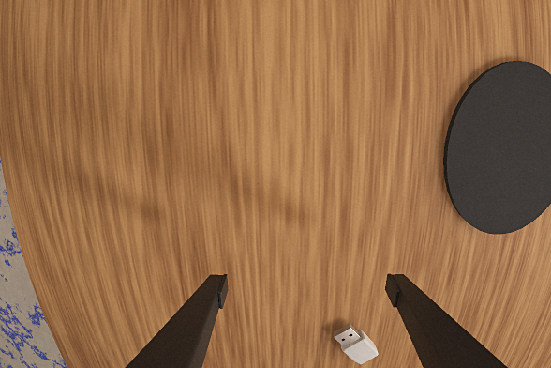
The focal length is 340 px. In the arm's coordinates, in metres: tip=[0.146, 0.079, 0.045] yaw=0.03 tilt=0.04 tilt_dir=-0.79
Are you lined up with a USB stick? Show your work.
USB stick: at (355, 344)
Spot straight below the gripper: (302, 246)
Error right in the image ≈ 0.033 m
Error up in the image ≈ -0.064 m
Image right, in the arm's axes = (cos(yaw), sin(yaw)) = (cos(0.03), sin(0.03)) = (1.000, 0.030)
Image up, in the arm's axes = (-sin(yaw), cos(yaw)) = (-0.030, 1.000)
Move = error right * image right + error up * image up = 0.033 * (1.000, 0.030) + (-0.064) * (-0.030, 1.000) = (0.035, -0.063) m
New position = tip + move = (0.146, 0.079) + (0.035, -0.063) = (0.181, 0.016) m
Length of the move = sqrt(0.035^2 + (-0.063)^2) = 0.072 m
Lined up (within 0.02 m)? 0.072 >= 0.02, so no
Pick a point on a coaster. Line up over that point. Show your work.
Coaster: at (508, 147)
Spot straight below the gripper: (302, 246)
Error right in the image ≈ 0.114 m
Error up in the image ≈ 0.053 m
Image right, in the arm's axes = (cos(yaw), sin(yaw)) = (cos(0.03), sin(0.03)) = (1.000, 0.030)
Image up, in the arm's axes = (-sin(yaw), cos(yaw)) = (-0.030, 1.000)
Move = error right * image right + error up * image up = 0.114 * (1.000, 0.030) + 0.053 * (-0.030, 1.000) = (0.112, 0.056) m
New position = tip + move = (0.146, 0.079) + (0.112, 0.056) = (0.258, 0.135) m
Length of the move = sqrt(0.112^2 + 0.056^2) = 0.125 m
Already lined up (within 0.02 m)? 0.125 >= 0.02, so no
